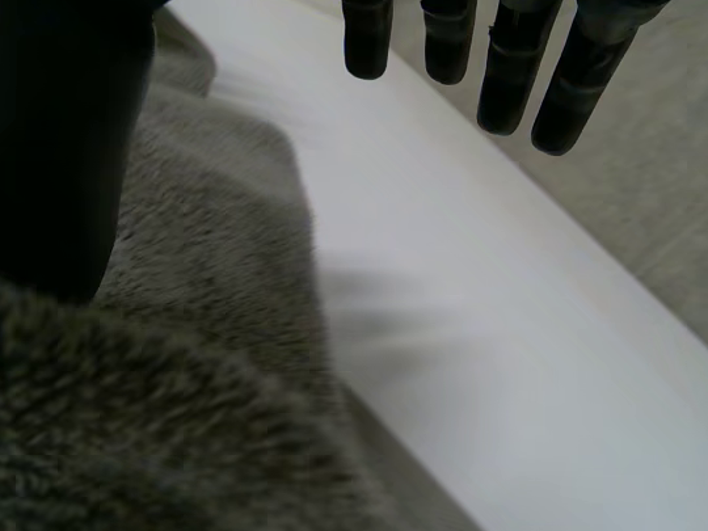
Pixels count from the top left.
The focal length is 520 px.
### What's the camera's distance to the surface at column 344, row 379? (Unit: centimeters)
Roughly 20.1 centimeters.

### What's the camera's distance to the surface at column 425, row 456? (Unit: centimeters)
Roughly 19.2 centimeters.

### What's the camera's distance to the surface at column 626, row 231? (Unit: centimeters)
Roughly 55.5 centimeters.

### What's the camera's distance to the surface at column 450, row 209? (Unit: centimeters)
Roughly 40.4 centimeters.

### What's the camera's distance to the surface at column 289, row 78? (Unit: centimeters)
Roughly 44.5 centimeters.

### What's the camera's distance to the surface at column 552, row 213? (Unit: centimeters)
Roughly 56.8 centimeters.

